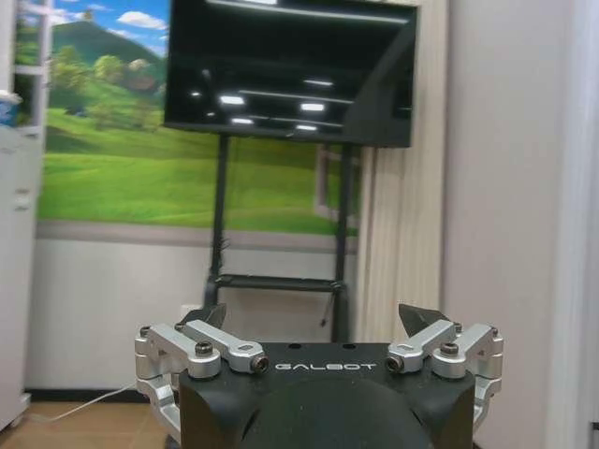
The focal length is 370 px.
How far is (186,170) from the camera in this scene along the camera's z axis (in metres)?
1.593

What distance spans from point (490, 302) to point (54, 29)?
6.726 feet

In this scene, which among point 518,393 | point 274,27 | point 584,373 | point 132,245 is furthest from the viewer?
point 132,245

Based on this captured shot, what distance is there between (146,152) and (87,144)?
243 mm

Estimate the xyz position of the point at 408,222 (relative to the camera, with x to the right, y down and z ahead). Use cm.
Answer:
(48.9, -2.7, 158.0)

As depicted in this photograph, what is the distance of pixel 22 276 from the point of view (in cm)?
128.0

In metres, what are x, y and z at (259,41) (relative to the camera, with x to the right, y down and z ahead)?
(-0.135, -0.711, 1.385)

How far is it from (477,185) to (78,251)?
1660mm

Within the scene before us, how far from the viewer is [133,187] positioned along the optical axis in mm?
1565

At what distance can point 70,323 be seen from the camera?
5.052 ft

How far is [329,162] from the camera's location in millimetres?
1672

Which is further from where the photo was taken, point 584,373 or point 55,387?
point 55,387

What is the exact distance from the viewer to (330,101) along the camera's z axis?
4.650 feet

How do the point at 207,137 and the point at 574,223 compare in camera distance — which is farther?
the point at 207,137

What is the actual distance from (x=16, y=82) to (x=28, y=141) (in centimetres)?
46.7

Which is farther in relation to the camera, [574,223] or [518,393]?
[518,393]

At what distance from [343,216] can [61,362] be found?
1345 millimetres

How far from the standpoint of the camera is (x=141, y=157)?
1.568 metres

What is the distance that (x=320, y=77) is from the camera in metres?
1.413

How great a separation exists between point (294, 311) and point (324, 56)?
1076 millimetres

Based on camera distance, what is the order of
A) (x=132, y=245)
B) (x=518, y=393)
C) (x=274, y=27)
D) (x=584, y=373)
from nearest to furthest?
(x=584, y=373), (x=518, y=393), (x=274, y=27), (x=132, y=245)

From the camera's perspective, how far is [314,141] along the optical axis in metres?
1.422

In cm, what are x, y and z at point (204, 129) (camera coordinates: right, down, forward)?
(-33.8, -36.9, 136.4)
